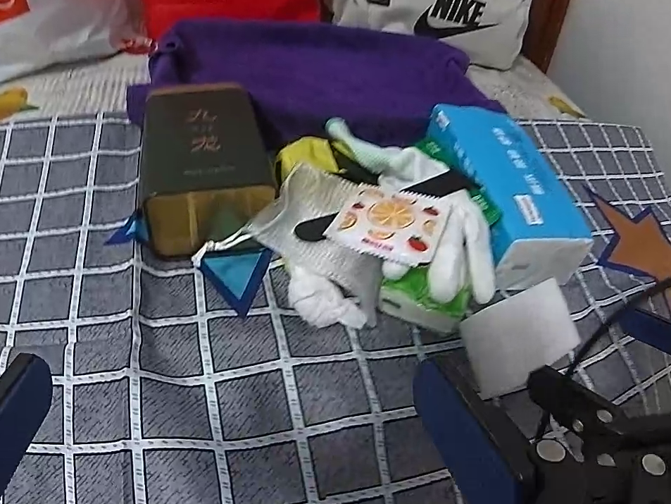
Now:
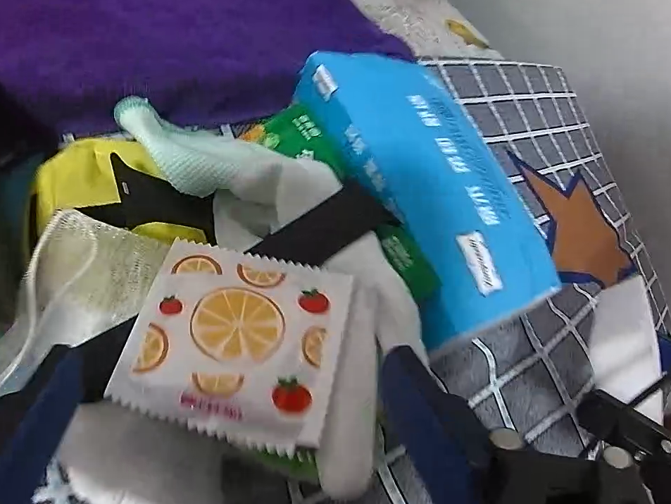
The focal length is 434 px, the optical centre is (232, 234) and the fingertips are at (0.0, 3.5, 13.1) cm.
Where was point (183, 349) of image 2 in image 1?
[363, 221]
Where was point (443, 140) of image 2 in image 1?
[512, 152]
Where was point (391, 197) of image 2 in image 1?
[477, 177]
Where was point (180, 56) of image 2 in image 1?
[355, 107]
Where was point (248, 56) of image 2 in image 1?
[399, 110]
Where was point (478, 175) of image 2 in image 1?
[532, 170]
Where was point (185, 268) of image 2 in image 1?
[366, 193]
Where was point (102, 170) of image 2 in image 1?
[316, 155]
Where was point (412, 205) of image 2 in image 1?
[489, 180]
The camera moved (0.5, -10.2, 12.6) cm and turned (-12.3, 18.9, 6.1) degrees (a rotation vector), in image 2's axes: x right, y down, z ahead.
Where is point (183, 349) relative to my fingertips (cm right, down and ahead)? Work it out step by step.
In image 1: (363, 221)
Lens distortion: small
Without the rotation = (363, 221) rotated by (12.3, -18.9, -6.1) degrees = (210, 121)
Parallax in y = 121 - 349 = -228 px
Pixels from centre = 121 - 234 = -113 px
Depth = (focal length * move down - pixels from centre * move ahead) / parallax = (434 * (-10.2) - (-113) * 12.6) / (-228) = (-4426.8 - (-1423.8)) / (-228) = -3003 / (-228) = 13.2 cm
Right of the camera = (x - centre x) * depth / focal length = (183 - 232) * 13.2 / 434 = -1.5 cm
Down from the camera = (y - centre y) * depth / focal length = (349 - 234) * 13.2 / 434 = 3.5 cm
Offset = (right, down, depth) - fingertips = (-1.5, 3.5, 13.2) - (0.0, 3.5, 13.1) = (-1.5, 0.0, 0.1) cm
Between the fingers? yes
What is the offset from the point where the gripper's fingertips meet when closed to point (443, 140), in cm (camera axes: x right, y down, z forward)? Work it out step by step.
In image 1: (512, 152)
Lens distortion: too large to triangulate
Depth by eye ≈ 18.9 cm
Right of the camera ≈ 10.2 cm
Down from the camera ≈ -4.6 cm
Offset = (right, down, depth) - fingertips = (10.2, -4.6, 18.9) - (0.0, 3.5, 13.1) = (10.2, -8.1, 5.8) cm
Between the fingers? no
